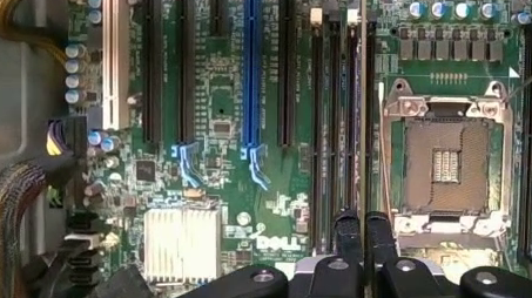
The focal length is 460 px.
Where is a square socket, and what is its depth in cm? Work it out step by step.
Location: (446, 158)
Edge pixels: (447, 120), (447, 211)
Apparent size = 211 − 120 = 91 px
Physical size ≈ 5.5 cm
Depth = focal length × physical size / apparent size = 460 × 5.5 / 91 = 27.8 cm
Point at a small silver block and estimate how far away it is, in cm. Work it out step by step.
Location: (181, 243)
Edge pixels: (143, 245), (220, 245)
Apparent size = 220 − 143 = 77 px
Physical size ≈ 4.5 cm
Depth = focal length × physical size / apparent size = 460 × 4.5 / 77 = 26.9 cm
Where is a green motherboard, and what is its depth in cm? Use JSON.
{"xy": [229, 158], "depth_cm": 28.2}
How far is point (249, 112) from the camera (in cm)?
27.2
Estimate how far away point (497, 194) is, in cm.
27.4
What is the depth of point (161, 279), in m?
0.280
